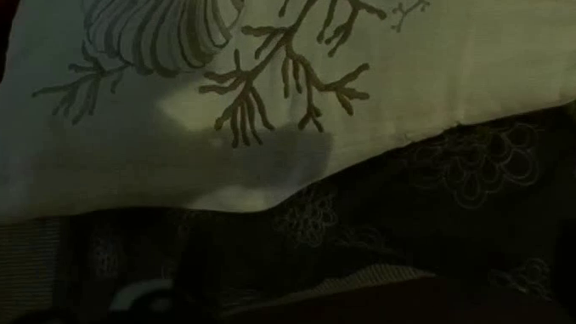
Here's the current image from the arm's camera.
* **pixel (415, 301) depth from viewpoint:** 78.3 centimeters
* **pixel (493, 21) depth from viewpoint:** 32.3 centimeters
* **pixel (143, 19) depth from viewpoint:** 39.0 centimeters
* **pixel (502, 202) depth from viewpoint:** 37.3 centimeters
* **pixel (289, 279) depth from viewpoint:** 43.0 centimeters
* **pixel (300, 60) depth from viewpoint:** 35.2 centimeters
